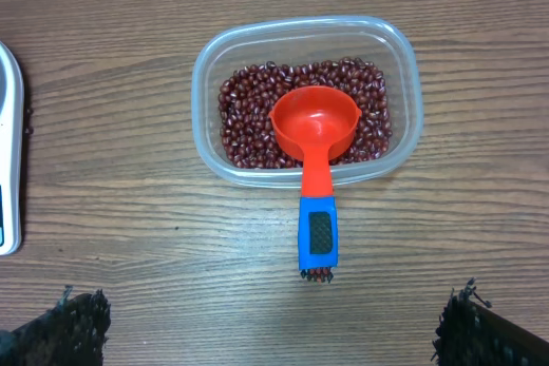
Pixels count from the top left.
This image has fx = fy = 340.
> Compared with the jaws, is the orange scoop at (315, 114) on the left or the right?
Right.
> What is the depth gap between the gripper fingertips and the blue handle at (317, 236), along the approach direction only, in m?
0.097 m.
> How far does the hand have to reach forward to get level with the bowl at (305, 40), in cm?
20.6 cm.
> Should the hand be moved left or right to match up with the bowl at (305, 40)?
Right.
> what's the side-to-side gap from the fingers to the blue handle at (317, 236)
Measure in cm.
Right by 2.2 cm.
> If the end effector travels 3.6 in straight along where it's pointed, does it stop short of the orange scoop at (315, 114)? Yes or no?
Yes.
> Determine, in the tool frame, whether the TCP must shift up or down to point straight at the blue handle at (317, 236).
Down.
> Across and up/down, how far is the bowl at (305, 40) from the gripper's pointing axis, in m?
Right by 0.019 m, up by 0.065 m.
